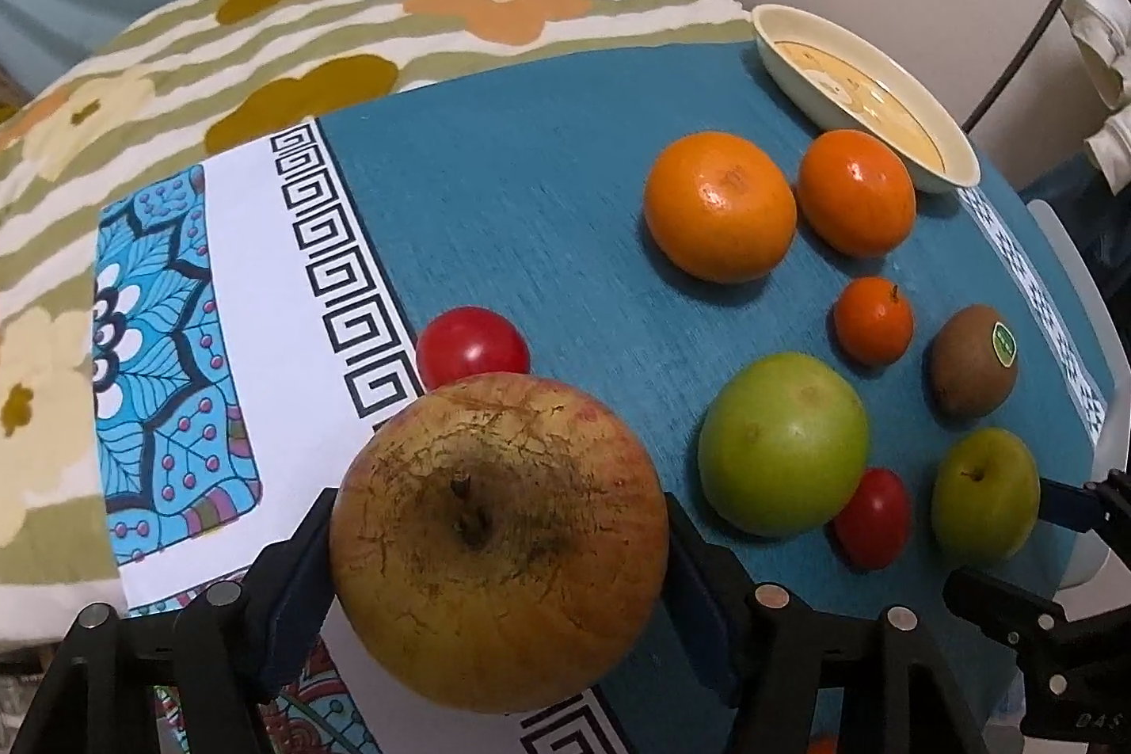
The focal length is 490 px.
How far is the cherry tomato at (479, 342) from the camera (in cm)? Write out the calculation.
Actual size ≈ 3.0 cm
Endpoints: (416, 354), (521, 335)
Size in the image = √((521 − 416)² + (354 − 335)²) = 107 px
Distance = focal length × actual size ÷ size in the image = 490 × 3.0 ÷ 107 = 13.7 cm
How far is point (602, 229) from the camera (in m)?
0.184
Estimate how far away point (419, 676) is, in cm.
7.9
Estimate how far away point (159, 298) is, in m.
0.164
